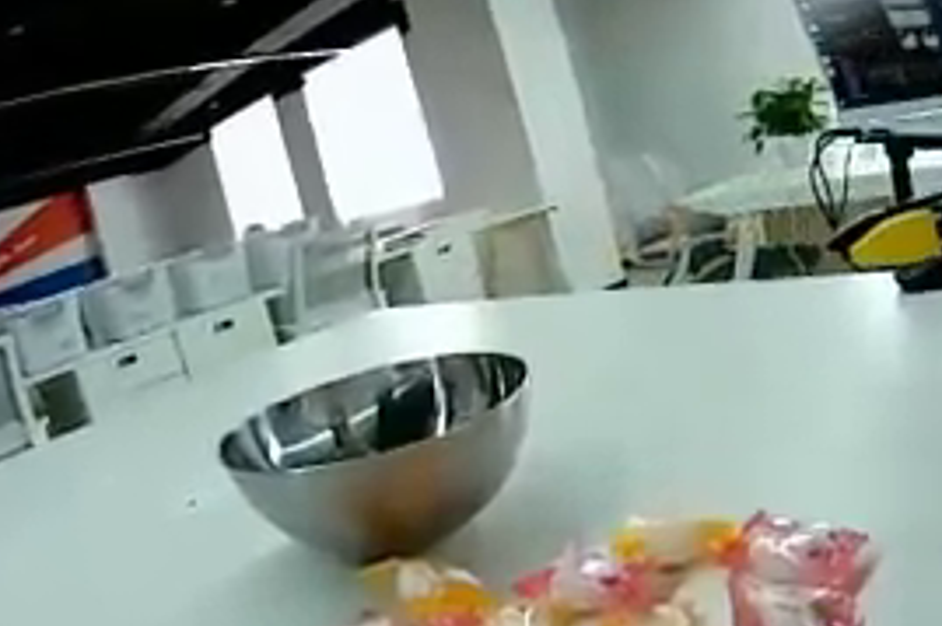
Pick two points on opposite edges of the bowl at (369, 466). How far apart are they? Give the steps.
Physical size: about 15.5 cm
Edge pixels: (254, 503), (522, 421)
Apparent size = sqrt((522 - 254)^2 + (503 - 421)^2) = 280 px
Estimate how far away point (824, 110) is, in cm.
259.9
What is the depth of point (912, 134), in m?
0.722
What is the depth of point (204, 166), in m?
5.988
